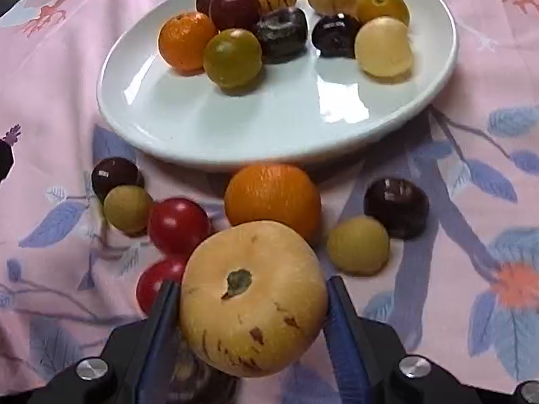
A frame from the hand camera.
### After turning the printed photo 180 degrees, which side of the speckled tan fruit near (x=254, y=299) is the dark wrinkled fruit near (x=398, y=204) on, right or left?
Left.

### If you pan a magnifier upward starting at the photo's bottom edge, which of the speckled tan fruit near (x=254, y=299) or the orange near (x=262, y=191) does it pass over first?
The speckled tan fruit.

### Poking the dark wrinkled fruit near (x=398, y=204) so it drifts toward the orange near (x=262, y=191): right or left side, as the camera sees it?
Right.

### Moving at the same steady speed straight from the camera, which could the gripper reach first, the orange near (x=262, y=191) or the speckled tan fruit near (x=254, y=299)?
The speckled tan fruit.

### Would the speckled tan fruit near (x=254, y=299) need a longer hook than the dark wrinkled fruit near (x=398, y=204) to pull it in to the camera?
No.

